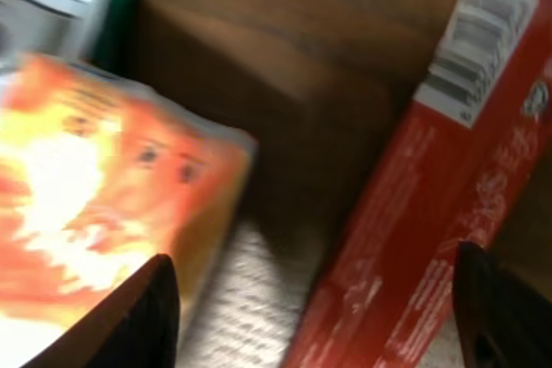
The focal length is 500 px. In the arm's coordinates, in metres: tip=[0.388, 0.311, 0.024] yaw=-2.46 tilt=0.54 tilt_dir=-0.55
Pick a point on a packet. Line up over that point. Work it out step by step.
Packet: pixel (531, 20)
Where the gripper would land: (317, 275)
Gap right in the image: about 0.046 m
Gap up in the image: about 0.055 m
Image right, in the arm's axes = (cos(yaw), sin(yaw)) = (cos(-2.46), sin(-2.46)) = (-0.777, -0.630)
Image up, in the arm's axes = (-sin(yaw), cos(yaw)) = (0.630, -0.777)
Move = gap right * image right + gap up * image up = 0.046 * (-0.777, -0.630) + 0.055 * (0.630, -0.777) = (-0.001, -0.072) m
Target = tip + move = (0.388, 0.311) + (-0.001, -0.072) = (0.387, 0.239) m
Distance to move = sqrt((-0.001)^2 + (-0.072)^2) = 0.072 m
Lined up already (within 0.02 m)? 0.072 >= 0.02, so no
